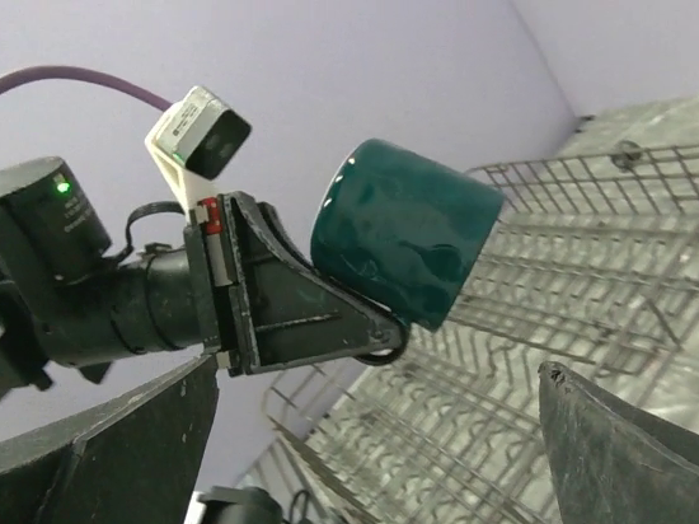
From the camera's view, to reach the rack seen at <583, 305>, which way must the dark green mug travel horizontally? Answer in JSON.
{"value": "right"}

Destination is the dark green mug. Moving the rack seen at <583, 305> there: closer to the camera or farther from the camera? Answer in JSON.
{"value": "closer"}

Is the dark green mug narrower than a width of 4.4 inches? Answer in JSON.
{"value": true}

